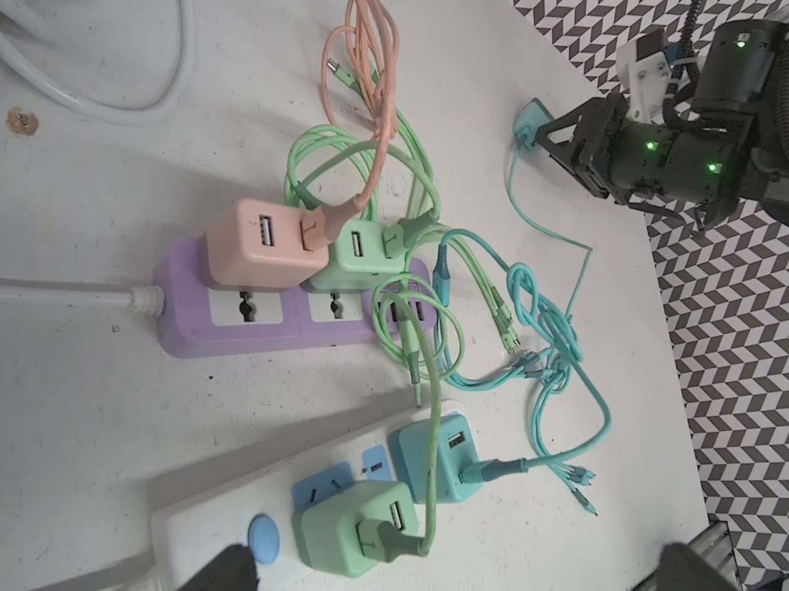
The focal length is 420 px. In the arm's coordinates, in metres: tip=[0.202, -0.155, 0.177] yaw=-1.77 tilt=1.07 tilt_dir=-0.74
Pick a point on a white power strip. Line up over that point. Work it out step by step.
White power strip: pixel (202, 524)
Where the gripper would land: (213, 539)
Gap right in the picture ≈ -0.014 m
Gap up in the picture ≈ 0.007 m
Picture right, in the arm's axes = (cos(yaw), sin(yaw)) = (cos(-1.77), sin(-1.77)) = (-0.198, -0.980)
Picture up, in the arm's axes = (-sin(yaw), cos(yaw)) = (0.980, -0.198)
Move = gap right × picture right + gap up × picture up = -0.014 × (-0.198, -0.980) + 0.007 × (0.980, -0.198) = (0.010, 0.012) m
New position = tip + move = (0.202, -0.155) + (0.010, 0.012) = (0.212, -0.143) m
Distance to move = √(0.010² + 0.012²) = 0.016 m
Lined up already (within 0.02 m)? 0.016 < 0.02, so yes
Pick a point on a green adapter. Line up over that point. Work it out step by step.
Green adapter: pixel (353, 529)
Where the gripper would land: (213, 539)
Gap right in the picture ≈ 0.033 m
Gap up in the picture ≈ 0.006 m
Picture right, in the arm's axes = (cos(yaw), sin(yaw)) = (cos(-1.77), sin(-1.77)) = (-0.198, -0.980)
Picture up, in the arm's axes = (-sin(yaw), cos(yaw)) = (0.980, -0.198)
Move = gap right × picture right + gap up × picture up = 0.033 × (-0.198, -0.980) + 0.006 × (0.980, -0.198) = (-0.001, -0.034) m
New position = tip + move = (0.202, -0.155) + (-0.001, -0.034) = (0.201, -0.189) m
Distance to move = √((-0.001)² + (-0.034)²) = 0.034 m
Lined up already (within 0.02 m)? 0.034 ≥ 0.02, so no
